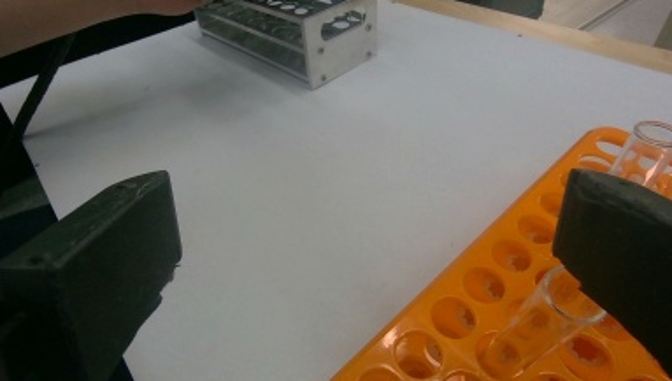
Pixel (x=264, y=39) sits 42.5 centimetres from the camera.
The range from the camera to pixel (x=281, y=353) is 20.7 centimetres.
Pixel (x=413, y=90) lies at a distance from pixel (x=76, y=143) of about 33.5 centimetres.
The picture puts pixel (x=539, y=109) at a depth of 34.1 centimetres.
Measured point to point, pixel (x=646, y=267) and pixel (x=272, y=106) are 35.3 centimetres apart.
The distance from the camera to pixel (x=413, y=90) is 38.2 centimetres.
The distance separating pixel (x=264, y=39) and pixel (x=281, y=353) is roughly 34.1 centimetres.
